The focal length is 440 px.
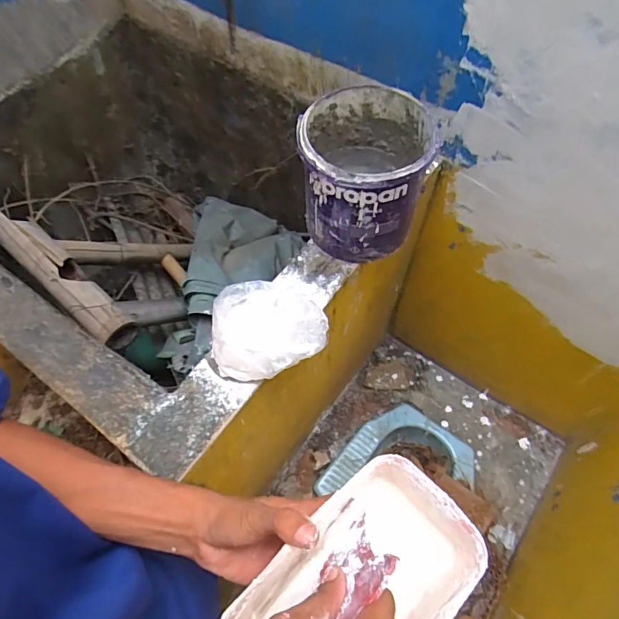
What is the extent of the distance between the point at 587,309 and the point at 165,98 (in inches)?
46.33

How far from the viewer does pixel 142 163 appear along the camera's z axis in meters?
1.361

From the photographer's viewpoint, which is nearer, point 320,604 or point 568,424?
point 320,604

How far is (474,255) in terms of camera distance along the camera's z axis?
0.970 meters

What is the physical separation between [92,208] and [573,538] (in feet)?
4.678

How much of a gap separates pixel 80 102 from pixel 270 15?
1.642 ft

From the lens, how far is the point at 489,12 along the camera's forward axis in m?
0.623

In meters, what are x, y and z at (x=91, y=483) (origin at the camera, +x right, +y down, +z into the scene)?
(-0.178, 0.142, 0.356)

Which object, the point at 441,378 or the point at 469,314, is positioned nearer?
the point at 469,314

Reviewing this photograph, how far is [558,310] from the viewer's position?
0.954m

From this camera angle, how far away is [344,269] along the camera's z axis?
0.730 m

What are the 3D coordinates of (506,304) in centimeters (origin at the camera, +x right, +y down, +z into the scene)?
(45.9, -1.0, 103.5)

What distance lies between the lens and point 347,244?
0.704 metres

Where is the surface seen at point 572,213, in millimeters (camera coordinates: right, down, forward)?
(445, -160, 757)

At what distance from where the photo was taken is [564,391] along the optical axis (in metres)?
1.138

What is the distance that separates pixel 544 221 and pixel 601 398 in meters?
0.545

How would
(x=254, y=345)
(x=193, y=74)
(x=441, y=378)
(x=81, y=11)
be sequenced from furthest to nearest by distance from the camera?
1. (x=441, y=378)
2. (x=193, y=74)
3. (x=81, y=11)
4. (x=254, y=345)

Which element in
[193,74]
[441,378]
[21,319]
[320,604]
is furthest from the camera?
[441,378]

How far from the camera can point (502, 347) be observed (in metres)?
1.192

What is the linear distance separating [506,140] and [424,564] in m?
0.663

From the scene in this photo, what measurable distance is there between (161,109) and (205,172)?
210 millimetres

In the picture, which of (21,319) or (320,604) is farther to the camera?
(21,319)

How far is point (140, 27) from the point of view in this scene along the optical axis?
1091mm
